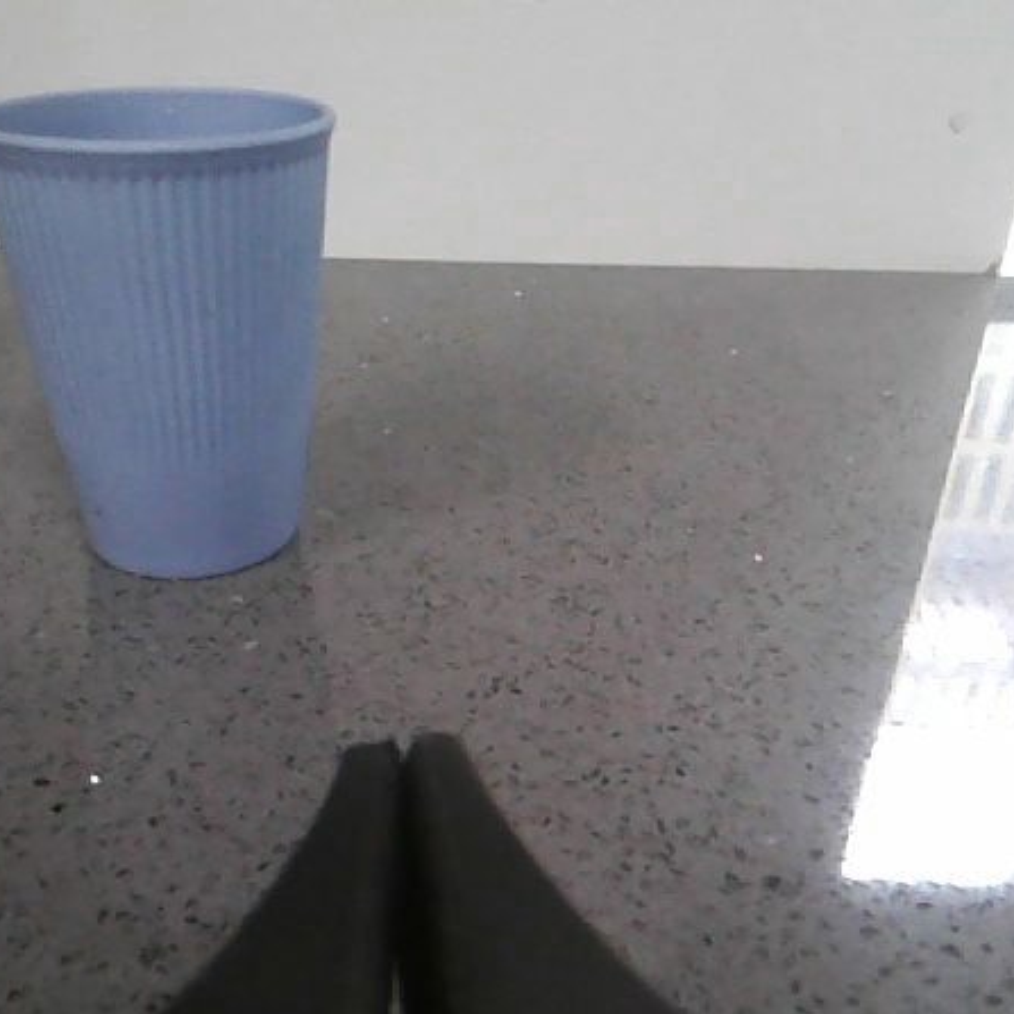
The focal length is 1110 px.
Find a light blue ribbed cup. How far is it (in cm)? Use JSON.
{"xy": [157, 316], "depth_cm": 23.6}
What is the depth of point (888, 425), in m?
0.39
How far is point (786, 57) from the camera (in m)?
0.50
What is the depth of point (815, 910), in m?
0.19
